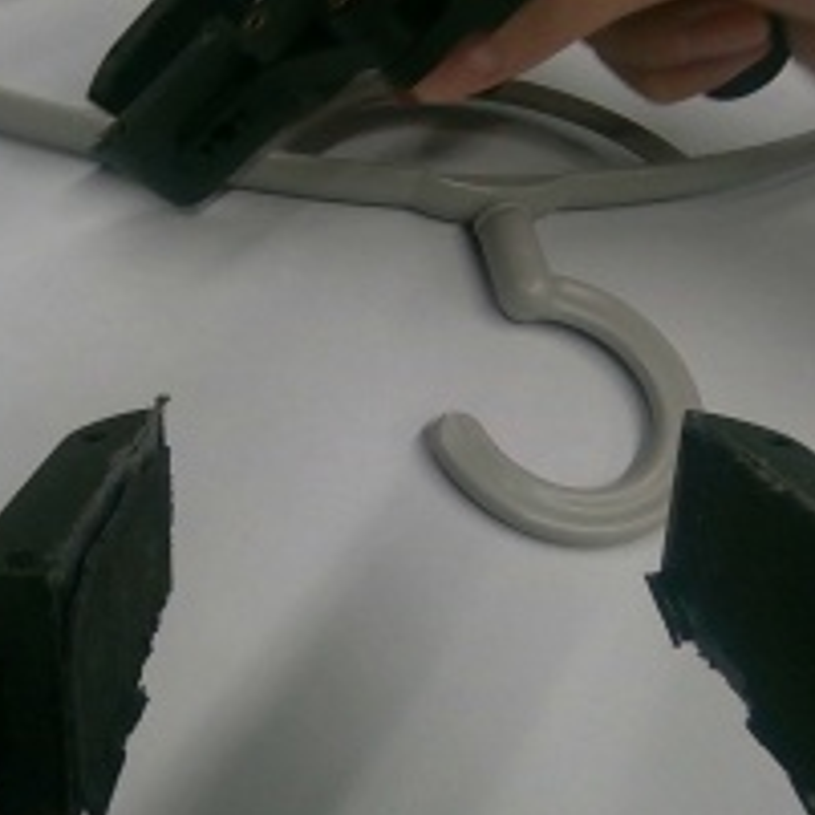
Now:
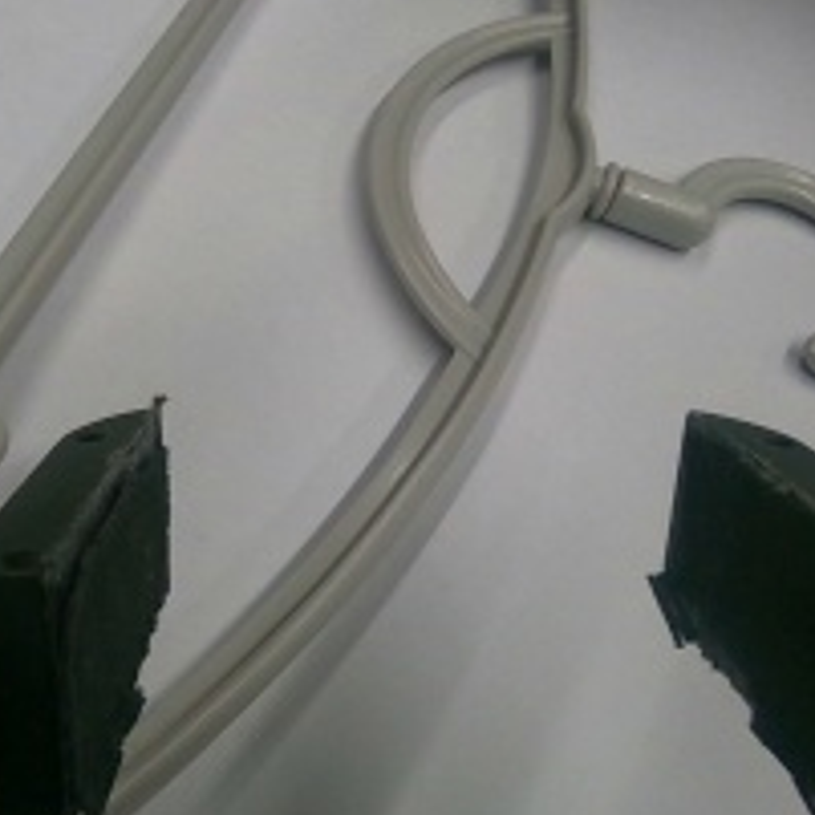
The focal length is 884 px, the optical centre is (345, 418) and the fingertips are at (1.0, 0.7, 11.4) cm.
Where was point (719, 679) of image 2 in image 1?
[716, 678]
